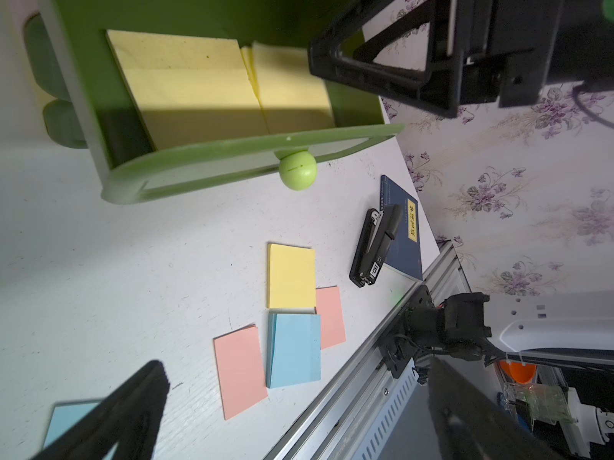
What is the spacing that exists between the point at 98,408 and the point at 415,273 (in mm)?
555

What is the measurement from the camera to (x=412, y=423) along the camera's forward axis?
0.451 meters

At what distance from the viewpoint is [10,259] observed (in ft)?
0.637

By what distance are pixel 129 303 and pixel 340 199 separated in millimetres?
336

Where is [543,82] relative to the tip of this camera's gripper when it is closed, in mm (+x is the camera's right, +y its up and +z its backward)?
(97, 105, -9)

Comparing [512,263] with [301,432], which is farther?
[512,263]

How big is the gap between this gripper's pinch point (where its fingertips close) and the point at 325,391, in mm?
306

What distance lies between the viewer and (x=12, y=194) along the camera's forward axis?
0.201 meters

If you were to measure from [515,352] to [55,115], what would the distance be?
1.799 feet

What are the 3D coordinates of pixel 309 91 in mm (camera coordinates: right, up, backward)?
(2, 108, -214)

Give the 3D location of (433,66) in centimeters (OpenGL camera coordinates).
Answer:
(5.5, 6.7, -11.3)

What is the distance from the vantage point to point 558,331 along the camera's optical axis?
321 mm

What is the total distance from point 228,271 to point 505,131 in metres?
0.665

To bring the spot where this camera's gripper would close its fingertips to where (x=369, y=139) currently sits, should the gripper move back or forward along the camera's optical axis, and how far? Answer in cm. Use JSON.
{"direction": "forward", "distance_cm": 8.0}

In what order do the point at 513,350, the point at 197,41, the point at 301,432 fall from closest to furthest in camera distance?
the point at 197,41 → the point at 301,432 → the point at 513,350

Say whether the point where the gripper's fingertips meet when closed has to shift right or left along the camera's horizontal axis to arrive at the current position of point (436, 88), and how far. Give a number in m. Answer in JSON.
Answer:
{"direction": "right", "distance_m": 0.061}

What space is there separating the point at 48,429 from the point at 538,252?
860 millimetres

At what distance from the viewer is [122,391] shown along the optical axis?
0.075m

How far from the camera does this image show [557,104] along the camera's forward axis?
0.528 m

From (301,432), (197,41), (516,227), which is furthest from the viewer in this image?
(516,227)

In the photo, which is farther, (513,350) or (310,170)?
(513,350)

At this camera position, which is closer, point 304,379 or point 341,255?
point 304,379

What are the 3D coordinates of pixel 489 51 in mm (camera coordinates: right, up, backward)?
(72, 66, -102)

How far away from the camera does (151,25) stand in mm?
138

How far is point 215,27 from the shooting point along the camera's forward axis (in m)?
0.163

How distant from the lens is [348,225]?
45.8cm

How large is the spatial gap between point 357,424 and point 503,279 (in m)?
0.553
